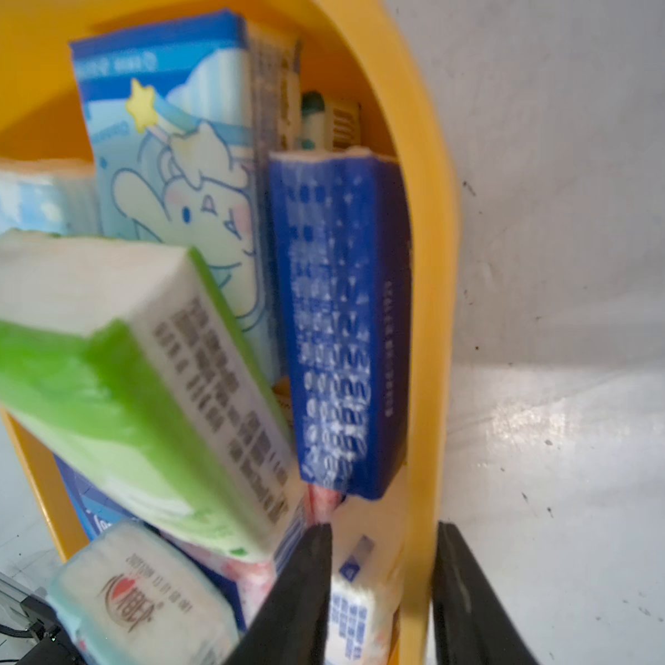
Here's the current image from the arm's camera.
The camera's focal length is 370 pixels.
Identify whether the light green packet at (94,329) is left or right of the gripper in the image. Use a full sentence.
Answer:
With respect to the fingers, the light green packet at (94,329) is located on the left.
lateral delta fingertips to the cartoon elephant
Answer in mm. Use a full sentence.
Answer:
The lateral offset of the cartoon elephant from the gripper fingertips is 40 mm to the left.
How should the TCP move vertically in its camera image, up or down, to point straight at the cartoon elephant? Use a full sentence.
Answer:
The gripper, to aim squarely at the cartoon elephant, must move in the image up.
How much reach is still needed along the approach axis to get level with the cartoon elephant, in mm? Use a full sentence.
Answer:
The remaining forward travel before the fingers are even with the cartoon elephant is 19 mm.
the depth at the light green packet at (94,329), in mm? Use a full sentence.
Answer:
The z-distance from the camera to the light green packet at (94,329) is 55 mm.
